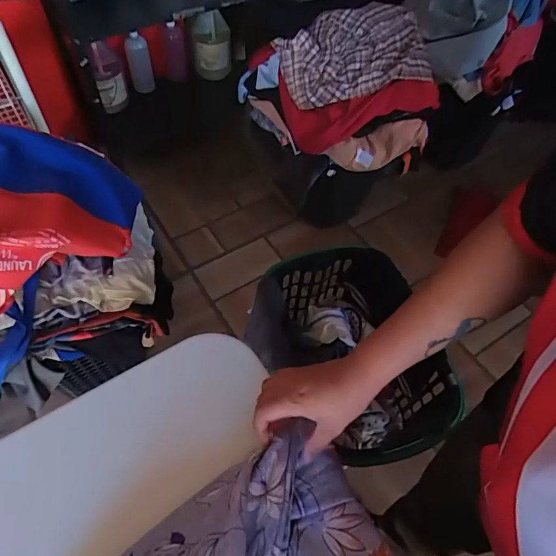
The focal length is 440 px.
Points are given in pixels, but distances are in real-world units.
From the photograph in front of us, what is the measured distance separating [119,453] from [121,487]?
40 mm

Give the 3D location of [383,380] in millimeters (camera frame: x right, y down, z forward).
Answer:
(108, 105, 452)

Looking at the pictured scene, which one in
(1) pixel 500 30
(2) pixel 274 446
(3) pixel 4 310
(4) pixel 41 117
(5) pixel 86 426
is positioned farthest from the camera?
(1) pixel 500 30

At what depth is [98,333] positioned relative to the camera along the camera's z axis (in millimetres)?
897

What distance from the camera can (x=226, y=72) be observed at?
171.0cm

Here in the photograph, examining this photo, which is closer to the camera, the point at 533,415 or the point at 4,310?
the point at 533,415

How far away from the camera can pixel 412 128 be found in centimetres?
127.8

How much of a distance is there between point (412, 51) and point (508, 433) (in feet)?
4.17

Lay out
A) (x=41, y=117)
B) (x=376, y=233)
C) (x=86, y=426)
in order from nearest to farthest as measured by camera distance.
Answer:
(x=86, y=426) → (x=41, y=117) → (x=376, y=233)

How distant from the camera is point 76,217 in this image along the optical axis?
0.86 meters

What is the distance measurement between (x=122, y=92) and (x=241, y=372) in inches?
53.62

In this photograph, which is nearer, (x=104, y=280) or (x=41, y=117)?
(x=104, y=280)

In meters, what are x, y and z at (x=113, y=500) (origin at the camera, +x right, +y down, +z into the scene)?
(-0.202, 0.273, 0.531)

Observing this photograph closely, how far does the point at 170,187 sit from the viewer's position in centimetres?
184.6

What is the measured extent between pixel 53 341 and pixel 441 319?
752mm

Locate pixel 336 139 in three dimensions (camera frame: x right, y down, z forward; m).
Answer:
(0.162, -0.387, 1.229)

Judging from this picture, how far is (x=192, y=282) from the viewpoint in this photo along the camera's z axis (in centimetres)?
145.8

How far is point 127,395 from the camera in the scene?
0.56m

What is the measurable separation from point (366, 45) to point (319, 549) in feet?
3.96

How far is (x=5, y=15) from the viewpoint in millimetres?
1374

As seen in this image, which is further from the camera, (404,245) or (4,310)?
(404,245)

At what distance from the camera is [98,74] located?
1472 millimetres

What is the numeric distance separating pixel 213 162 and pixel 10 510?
61.33 inches
